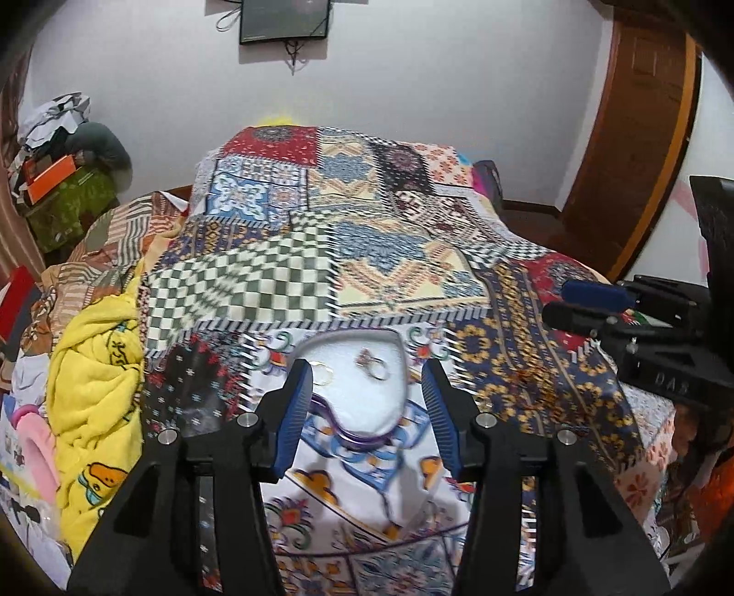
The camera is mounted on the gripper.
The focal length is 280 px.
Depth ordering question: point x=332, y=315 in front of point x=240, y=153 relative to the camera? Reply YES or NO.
YES
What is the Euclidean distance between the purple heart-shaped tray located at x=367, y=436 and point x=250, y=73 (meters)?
1.470 meters
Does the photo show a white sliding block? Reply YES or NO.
NO
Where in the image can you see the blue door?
Not in view
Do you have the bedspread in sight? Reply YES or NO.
YES
